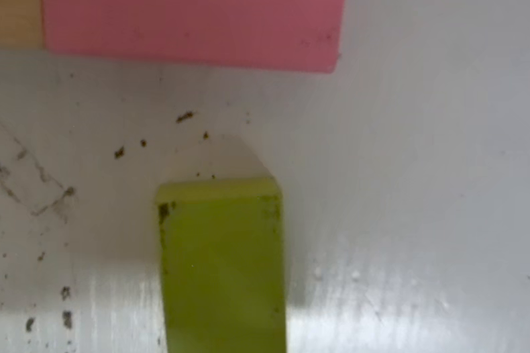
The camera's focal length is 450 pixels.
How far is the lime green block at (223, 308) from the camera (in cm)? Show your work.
Real size ≈ 2.8 cm
Edges: (164, 312), (285, 305)
Size in the image = sqrt((285 - 164)^2 + (312 - 305)^2) = 121 px
Depth = focal length * real size / size in the image = 450 * 2.8 / 121 = 10.4 cm
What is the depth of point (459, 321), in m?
0.122
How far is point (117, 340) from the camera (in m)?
0.124
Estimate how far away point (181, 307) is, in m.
0.104
